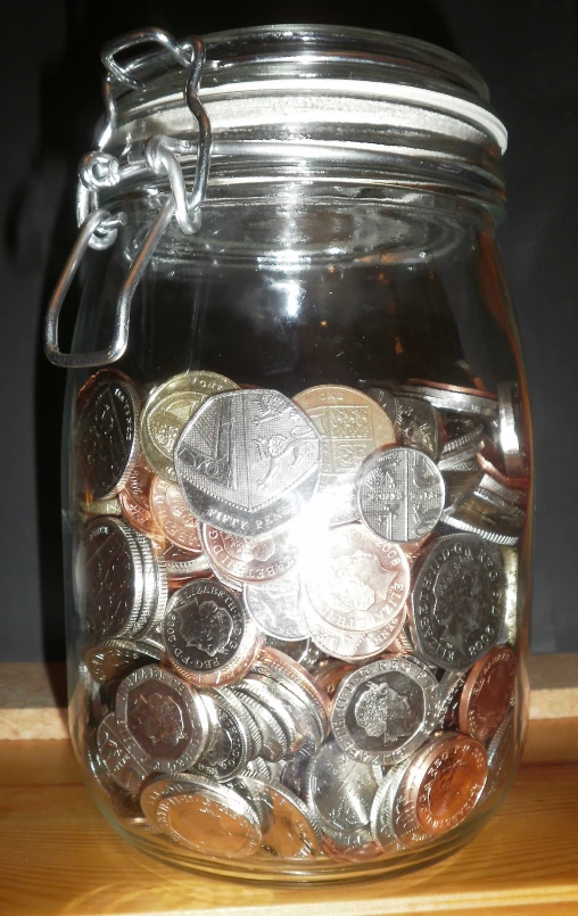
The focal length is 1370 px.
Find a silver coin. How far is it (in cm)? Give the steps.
Pixel: (248, 461)
Opposite edges: (196, 516), (298, 407)
Size in the image = sqrt((298 - 196)**2 + (516 - 407)**2) = 149 px
Real size ~ 2.8 cm
Depth = focal length * real size / size in the image = 1370 * 2.8 / 149 = 25.7 cm
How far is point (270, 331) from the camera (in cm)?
29.1
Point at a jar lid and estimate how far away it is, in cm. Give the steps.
Pixel: (313, 90)
Opposite edges: (125, 93), (487, 93)
Size in the image = 487 - 125 = 362 px
Real size ~ 6.9 cm
Depth = focal length * real size / size in the image = 1370 * 6.9 / 362 = 26.1 cm
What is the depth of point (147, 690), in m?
0.271
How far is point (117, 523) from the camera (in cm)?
28.4
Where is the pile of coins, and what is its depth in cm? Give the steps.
Pixel: (298, 609)
Opposite edges: (298, 394), (302, 861)
Size in the image = sqrt((302 - 298)**2 + (861 - 394)**2) = 467 px
Real size ~ 9.1 cm
Depth = focal length * real size / size in the image = 1370 * 9.1 / 467 = 26.7 cm
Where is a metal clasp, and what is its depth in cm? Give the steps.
Pixel: (122, 297)
Opposite edges: (65, 368), (170, 197)
Size in the image = sqrt((170 - 65)**2 + (368 - 197)**2) = 201 px
Real size ~ 3.8 cm
Depth = focal length * real size / size in the image = 1370 * 3.8 / 201 = 25.9 cm
